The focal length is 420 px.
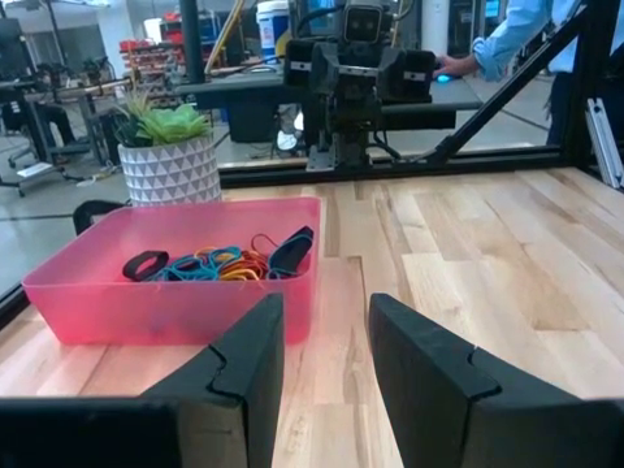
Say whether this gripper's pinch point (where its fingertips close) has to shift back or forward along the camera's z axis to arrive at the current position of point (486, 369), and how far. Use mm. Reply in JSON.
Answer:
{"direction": "back", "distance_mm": 42}

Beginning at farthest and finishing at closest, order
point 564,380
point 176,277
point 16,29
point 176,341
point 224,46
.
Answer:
point 16,29, point 224,46, point 176,277, point 176,341, point 564,380

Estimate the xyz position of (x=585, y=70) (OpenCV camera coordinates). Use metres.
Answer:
(0.428, -0.256, 0.680)

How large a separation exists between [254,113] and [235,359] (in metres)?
1.264

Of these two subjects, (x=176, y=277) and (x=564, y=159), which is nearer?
(x=176, y=277)

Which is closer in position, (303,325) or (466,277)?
(303,325)

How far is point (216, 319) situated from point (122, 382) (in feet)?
0.284

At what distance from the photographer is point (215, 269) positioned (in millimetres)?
420

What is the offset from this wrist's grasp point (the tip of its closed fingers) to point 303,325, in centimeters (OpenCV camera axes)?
(-1.2, 5.6, 23.9)

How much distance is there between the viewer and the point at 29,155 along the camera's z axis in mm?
3665

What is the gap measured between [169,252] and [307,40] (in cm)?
31.7

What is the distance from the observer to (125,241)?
515 millimetres

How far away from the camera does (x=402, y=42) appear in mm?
577

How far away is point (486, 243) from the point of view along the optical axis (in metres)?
0.477

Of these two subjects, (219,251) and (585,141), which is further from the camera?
(585,141)

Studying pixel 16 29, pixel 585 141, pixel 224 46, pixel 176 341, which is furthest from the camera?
pixel 16 29

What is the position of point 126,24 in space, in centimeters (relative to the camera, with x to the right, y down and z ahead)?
(-170.6, -193.2, 378.1)

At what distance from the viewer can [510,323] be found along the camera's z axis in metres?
0.359

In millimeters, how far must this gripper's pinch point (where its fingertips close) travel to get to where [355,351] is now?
241

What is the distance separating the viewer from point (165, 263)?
1.584 feet

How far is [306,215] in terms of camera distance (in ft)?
1.610

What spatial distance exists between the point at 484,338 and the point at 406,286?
0.091 meters

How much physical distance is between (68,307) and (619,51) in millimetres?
889

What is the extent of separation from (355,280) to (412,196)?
22.8 cm

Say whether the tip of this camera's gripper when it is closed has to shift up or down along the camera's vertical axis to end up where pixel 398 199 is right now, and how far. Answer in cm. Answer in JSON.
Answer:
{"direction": "up", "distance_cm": 6.9}

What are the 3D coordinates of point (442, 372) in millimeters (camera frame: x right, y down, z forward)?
(20, 22, 67)

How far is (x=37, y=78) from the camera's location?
3319 mm
